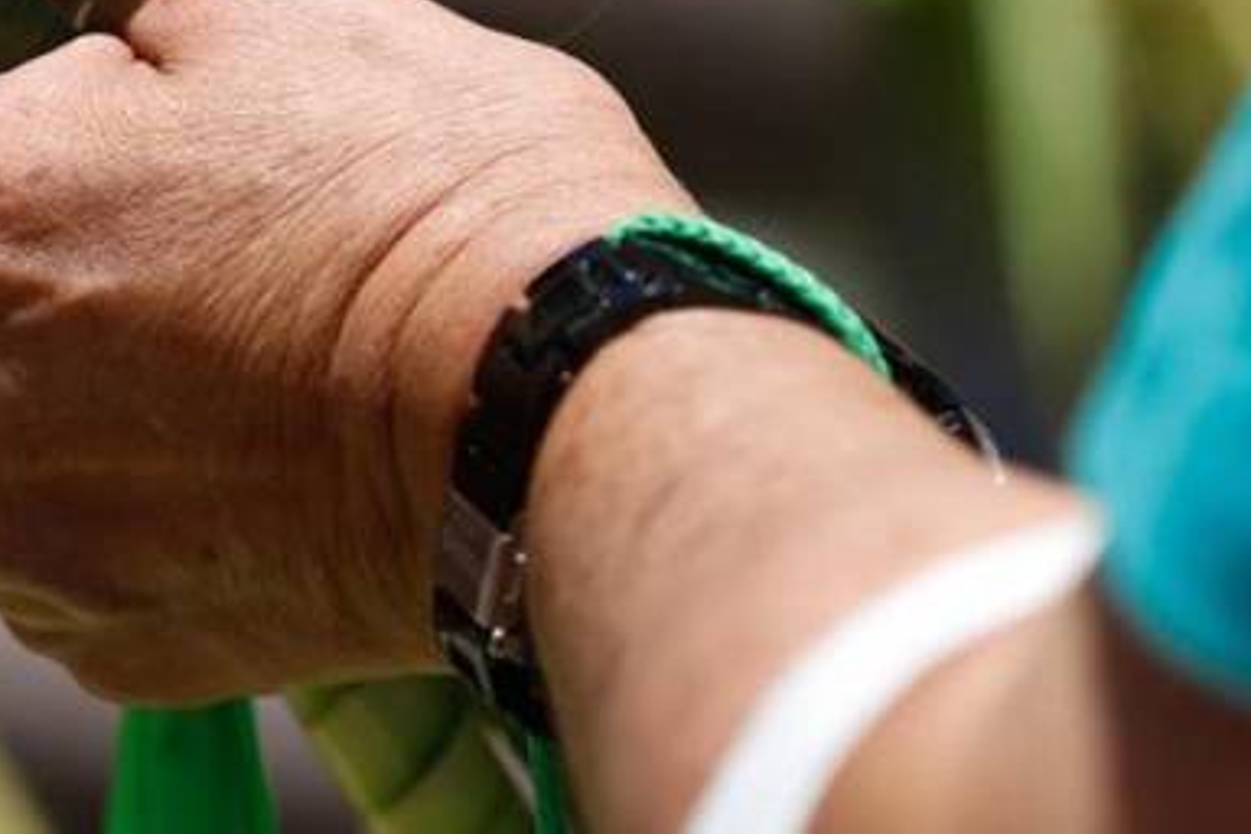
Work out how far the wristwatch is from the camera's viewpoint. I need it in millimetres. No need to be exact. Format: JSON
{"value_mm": 724}
